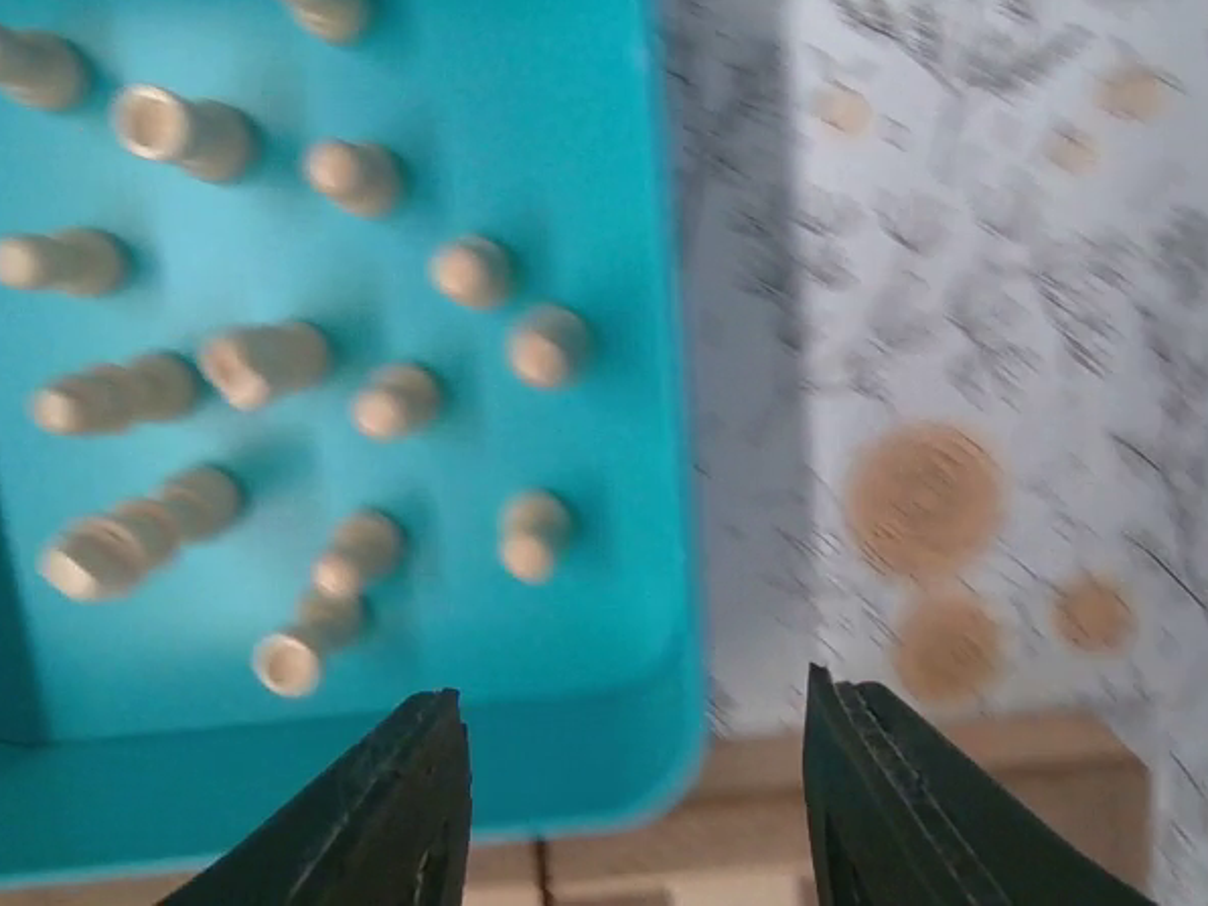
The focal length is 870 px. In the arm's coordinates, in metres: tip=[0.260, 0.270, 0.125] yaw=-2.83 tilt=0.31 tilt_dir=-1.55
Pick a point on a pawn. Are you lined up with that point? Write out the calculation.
Pawn: at (29, 63)
Going straight down, the gripper lands at: (617, 501)
Gap right in the picture ~ -0.116 m
Gap up in the picture ~ 0.096 m
Picture right, in the arm's axes = (cos(yaw), sin(yaw)) = (cos(-2.83), sin(-2.83)) = (-0.952, -0.307)
Picture up, in the arm's axes = (-sin(yaw), cos(yaw)) = (0.307, -0.952)
Move = gap right * picture right + gap up * picture up = -0.116 * (-0.952, -0.307) + 0.096 * (0.307, -0.952) = (0.140, -0.056) m
New position = tip + move = (0.260, 0.270) + (0.140, -0.056) = (0.400, 0.214) m
Length of the move = sqrt(0.140**2 + (-0.056)**2) = 0.151 m
Lined up (within 0.02 m)? 0.151 >= 0.02, so no
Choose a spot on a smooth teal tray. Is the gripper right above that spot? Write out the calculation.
Smooth teal tray: at (29, 734)
Going straight down, the gripper lands at: (617, 501)
Gap right in the picture ~ -0.146 m
Gap up in the picture ~ -0.056 m
Picture right, in the arm's axes = (cos(yaw), sin(yaw)) = (cos(-2.83), sin(-2.83)) = (-0.952, -0.307)
Picture up, in the arm's axes = (-sin(yaw), cos(yaw)) = (0.307, -0.952)
Move = gap right * picture right + gap up * picture up = -0.146 * (-0.952, -0.307) + (-0.056) * (0.307, -0.952) = (0.122, 0.098) m
New position = tip + move = (0.260, 0.270) + (0.122, 0.098) = (0.382, 0.368) m
Length of the move = sqrt(0.122**2 + 0.098**2) = 0.156 m
Lined up (within 0.02 m)? 0.156 >= 0.02, so no
